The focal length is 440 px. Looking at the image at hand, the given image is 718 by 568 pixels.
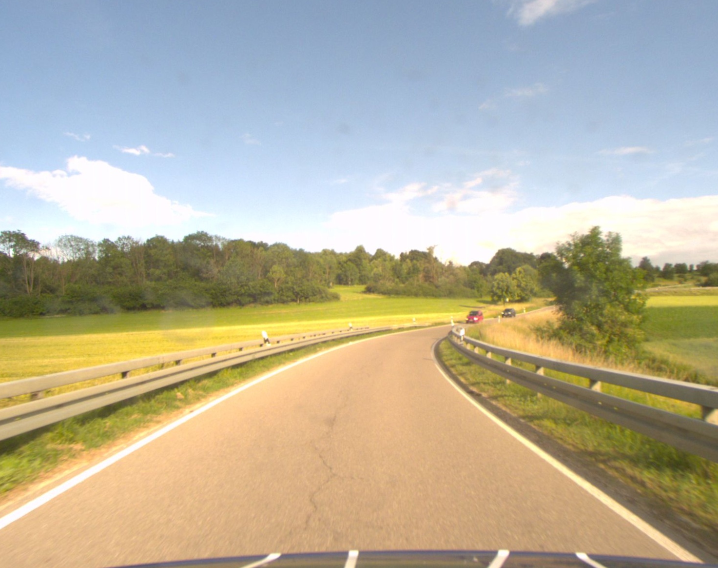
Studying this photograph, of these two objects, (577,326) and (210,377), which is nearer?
(210,377)

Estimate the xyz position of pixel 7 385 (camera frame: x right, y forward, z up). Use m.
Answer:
(-29.83, 36.52, -8.61)

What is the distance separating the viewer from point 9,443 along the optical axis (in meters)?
4.35

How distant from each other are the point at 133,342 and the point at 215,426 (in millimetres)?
72663

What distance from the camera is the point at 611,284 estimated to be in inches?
897

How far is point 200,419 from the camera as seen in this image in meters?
7.33

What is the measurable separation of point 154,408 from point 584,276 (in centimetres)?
2137

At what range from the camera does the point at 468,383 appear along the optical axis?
11.1 metres

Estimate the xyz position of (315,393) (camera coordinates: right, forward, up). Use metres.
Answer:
(-1.01, 9.90, -2.51)

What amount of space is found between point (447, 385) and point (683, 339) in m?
56.2

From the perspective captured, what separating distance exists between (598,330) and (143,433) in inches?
970

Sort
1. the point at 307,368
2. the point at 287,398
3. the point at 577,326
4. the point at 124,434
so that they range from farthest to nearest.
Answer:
the point at 577,326, the point at 307,368, the point at 287,398, the point at 124,434

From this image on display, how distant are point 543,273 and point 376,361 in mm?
12905

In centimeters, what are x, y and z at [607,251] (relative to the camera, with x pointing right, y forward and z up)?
(1283, 2341, 160)

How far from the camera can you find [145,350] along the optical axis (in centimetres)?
5835

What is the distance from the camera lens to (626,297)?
2384cm

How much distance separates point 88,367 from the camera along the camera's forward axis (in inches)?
1767

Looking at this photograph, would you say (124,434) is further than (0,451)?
Yes

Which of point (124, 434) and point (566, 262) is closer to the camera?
point (124, 434)

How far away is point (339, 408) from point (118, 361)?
49.2 m

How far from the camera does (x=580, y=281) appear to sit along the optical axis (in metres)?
22.8

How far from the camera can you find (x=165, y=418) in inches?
288

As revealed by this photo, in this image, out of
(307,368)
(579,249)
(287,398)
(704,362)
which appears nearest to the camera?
(287,398)
